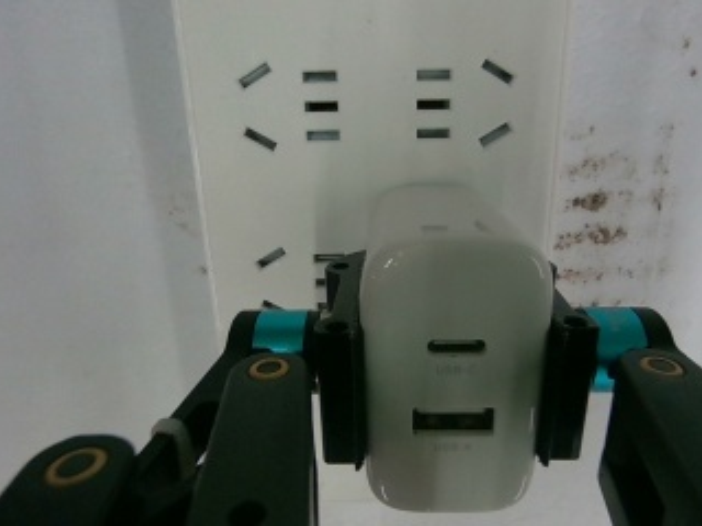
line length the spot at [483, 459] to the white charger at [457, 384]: 1.6 centimeters
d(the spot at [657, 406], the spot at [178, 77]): 13.5 centimeters
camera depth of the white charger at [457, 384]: 7.9 centimeters
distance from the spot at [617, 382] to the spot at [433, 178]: 6.1 centimeters
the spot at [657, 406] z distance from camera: 5.9 centimeters
